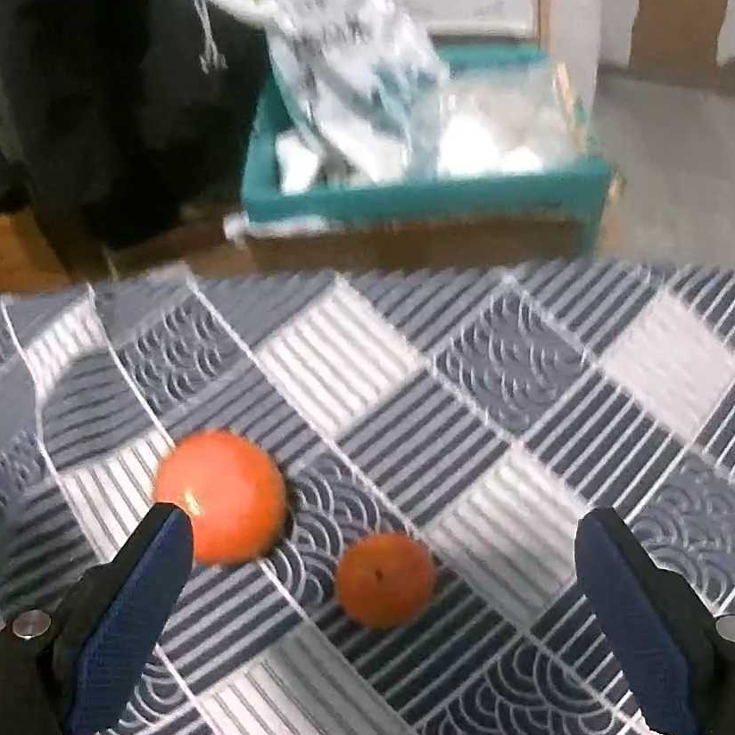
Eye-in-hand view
**Question:** What's the small orange at pixel 384,573's width in centimetres? Roughly is fine. Return JSON.
**Answer:** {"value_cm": 4}

**Question:** Tell me which of the teal box and the small orange at pixel 384,573 sits nearer to the lens. Return JSON.
**Answer:** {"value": "small orange"}

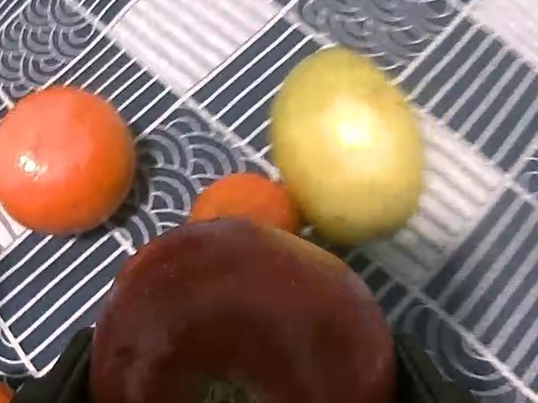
**Question:** What's the yellow-green fruit at pixel 347,155's width in centimetres? Roughly is fine. Return JSON.
**Answer:** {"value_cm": 5}

**Question:** Tell me which of the dark red apple at pixel 244,368 and the large red-orange fruit at pixel 61,152 sits nearer to the lens. Return JSON.
**Answer:** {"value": "dark red apple"}

